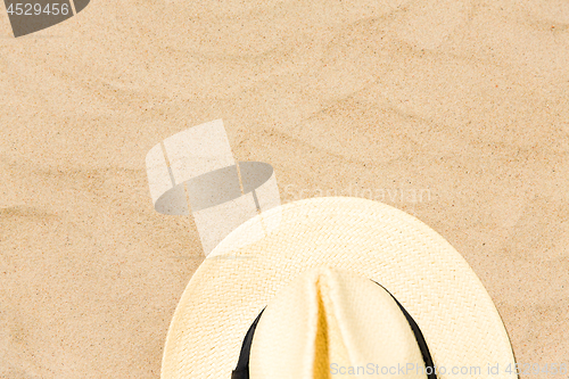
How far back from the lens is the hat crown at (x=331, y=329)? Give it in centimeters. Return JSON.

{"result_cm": 44.5}

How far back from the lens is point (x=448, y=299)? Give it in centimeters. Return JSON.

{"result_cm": 53.4}

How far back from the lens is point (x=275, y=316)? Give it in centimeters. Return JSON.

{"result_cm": 46.3}

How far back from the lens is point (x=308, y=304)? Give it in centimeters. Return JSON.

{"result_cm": 44.9}

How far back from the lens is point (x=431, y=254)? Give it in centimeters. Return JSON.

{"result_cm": 54.6}

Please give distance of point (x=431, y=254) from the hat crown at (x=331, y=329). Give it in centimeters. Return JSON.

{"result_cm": 14.6}

